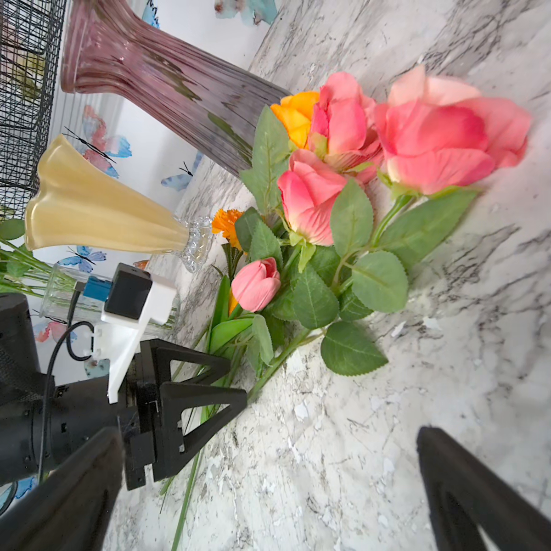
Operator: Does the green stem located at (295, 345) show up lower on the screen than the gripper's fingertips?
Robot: No.
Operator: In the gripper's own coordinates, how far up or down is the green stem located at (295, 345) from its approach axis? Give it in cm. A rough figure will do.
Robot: The gripper's vertical error to the green stem located at (295, 345), expressed in its own frame, is 8 centimeters down.
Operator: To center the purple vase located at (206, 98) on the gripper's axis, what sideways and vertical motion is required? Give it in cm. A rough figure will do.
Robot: It's 6 centimeters left and 10 centimeters up in the gripper's frame.
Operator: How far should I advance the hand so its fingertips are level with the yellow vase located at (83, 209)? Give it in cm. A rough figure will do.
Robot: 31 centimeters.
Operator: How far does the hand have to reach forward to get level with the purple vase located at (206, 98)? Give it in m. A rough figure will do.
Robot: 0.27 meters.
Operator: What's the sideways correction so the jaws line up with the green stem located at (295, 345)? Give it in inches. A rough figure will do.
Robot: 1 inch right.
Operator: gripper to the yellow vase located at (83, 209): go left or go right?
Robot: Left.
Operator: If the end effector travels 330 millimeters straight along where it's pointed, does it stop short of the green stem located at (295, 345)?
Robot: No.
